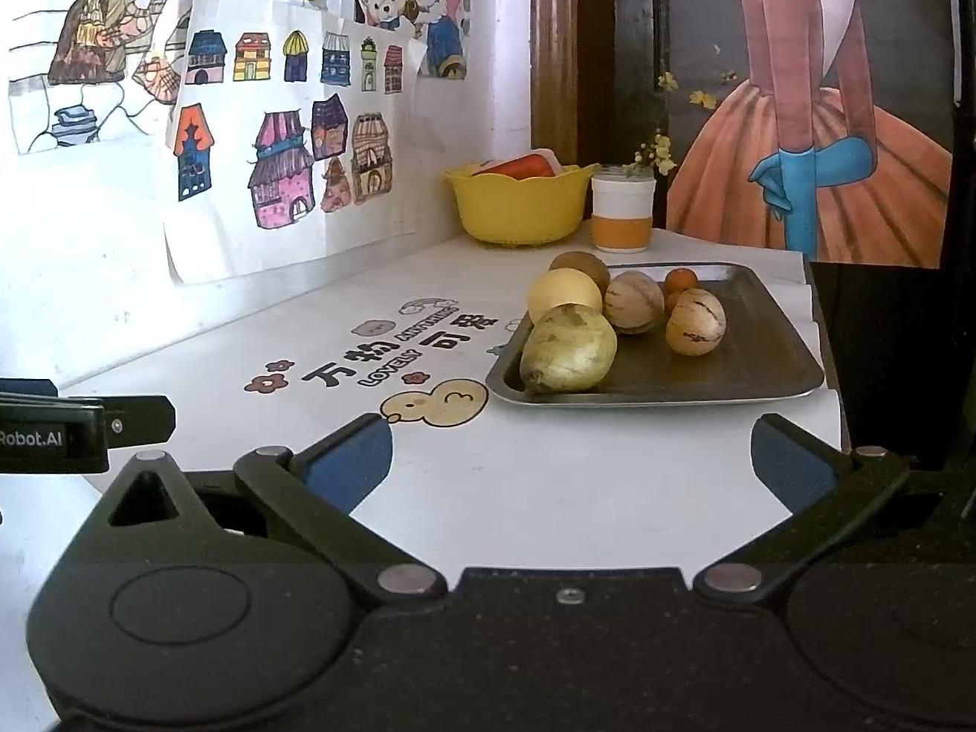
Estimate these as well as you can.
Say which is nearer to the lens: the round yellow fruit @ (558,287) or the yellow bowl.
The round yellow fruit
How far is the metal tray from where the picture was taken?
368 millimetres
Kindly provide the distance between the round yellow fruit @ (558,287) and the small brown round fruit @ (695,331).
107 millimetres
